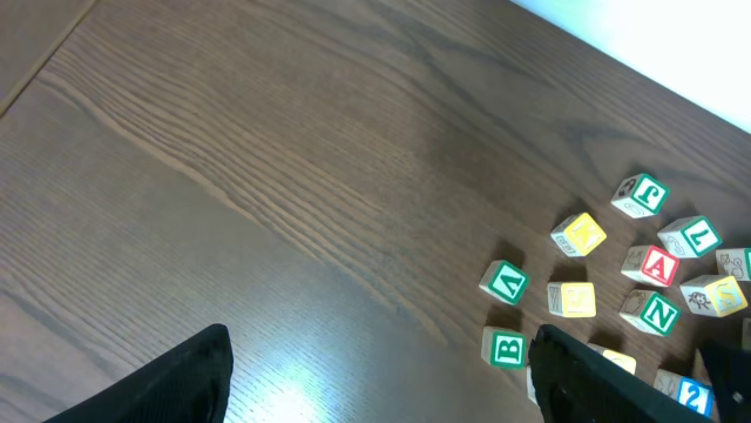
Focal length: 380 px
Input: Relative to the green-edged cube seen at (505, 281), is steering to the right a move toward or away from it?
Output: toward
Input: Suppose the image is mirrored so that its top and bottom trade places. Is the green-edged cube seen at (505, 281) then on the right or left side?
Output: right
Input: Which direction in the camera image, right or left, would you advise sending the gripper so it ends up nearer the yellow block seen at (584, 234)?
Output: right
